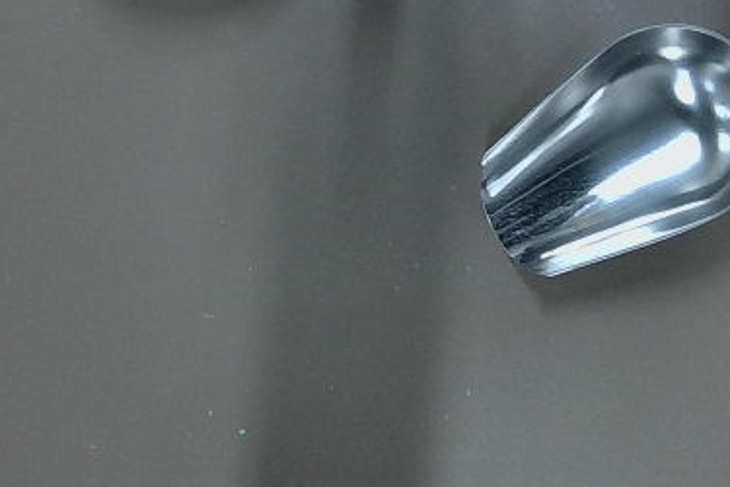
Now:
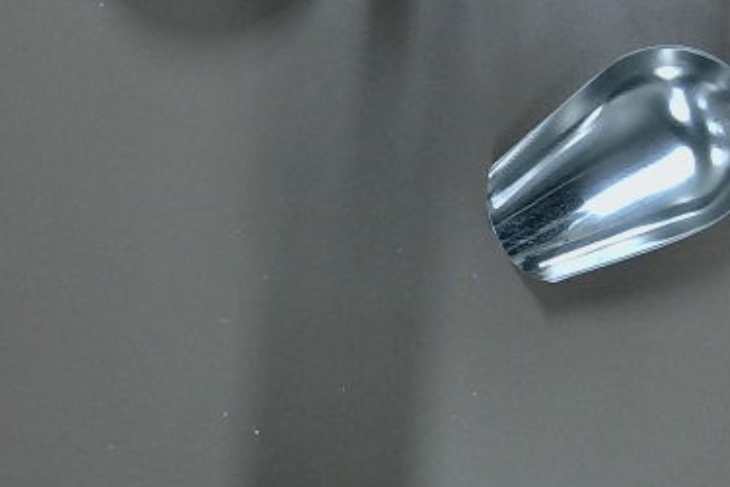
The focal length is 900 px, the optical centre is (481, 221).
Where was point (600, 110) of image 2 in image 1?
[602, 92]
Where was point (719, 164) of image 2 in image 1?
[726, 150]
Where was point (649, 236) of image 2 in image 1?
[653, 227]
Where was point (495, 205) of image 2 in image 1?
[491, 193]
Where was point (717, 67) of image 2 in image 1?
[724, 47]
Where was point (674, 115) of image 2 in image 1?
[679, 98]
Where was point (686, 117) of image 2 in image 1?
[692, 100]
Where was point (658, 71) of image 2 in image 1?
[663, 51]
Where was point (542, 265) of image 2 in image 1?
[541, 257]
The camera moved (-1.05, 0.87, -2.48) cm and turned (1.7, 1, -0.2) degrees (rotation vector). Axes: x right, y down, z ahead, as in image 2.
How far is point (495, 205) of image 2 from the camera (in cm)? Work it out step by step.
Match in image 1: (491, 193)
Lens distortion: small
Corrected for the turn = (491, 193) rotated by (-1.7, -1, 0.2) degrees = (475, 220)
Disparity in x = 475 − 495 = -20 px
Pixels from centre = 475 − 481 = -6 px
Depth = (focal length × move right − pixels from centre × move ahead) / disparity = (900 × (-1.05) − (-6) × (-2.48)) / (-20) = (-945 − 14.88) / (-20) = -959.88 / (-20) = 48.0 cm
